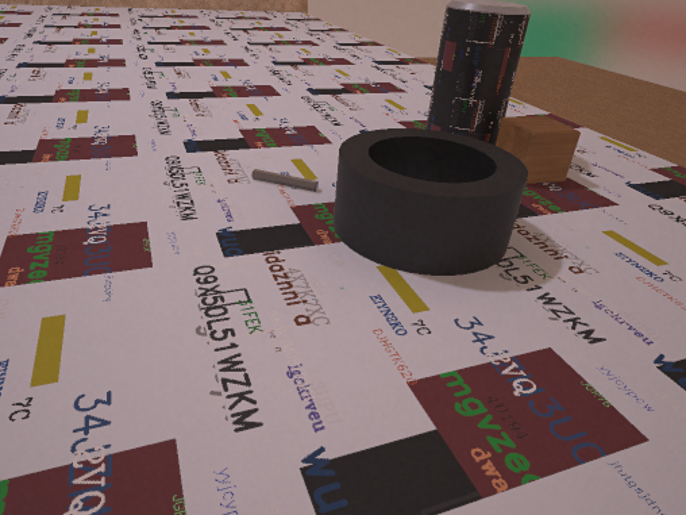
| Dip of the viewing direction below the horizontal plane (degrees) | 32 deg |
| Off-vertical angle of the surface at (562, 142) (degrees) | 0 deg |
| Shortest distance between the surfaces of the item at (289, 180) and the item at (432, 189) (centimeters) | 2.6 centimetres |
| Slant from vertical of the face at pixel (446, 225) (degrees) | 0 deg |
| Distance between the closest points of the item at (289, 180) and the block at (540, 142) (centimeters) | 16.1 centimetres |
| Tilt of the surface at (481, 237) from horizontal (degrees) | 90 deg |
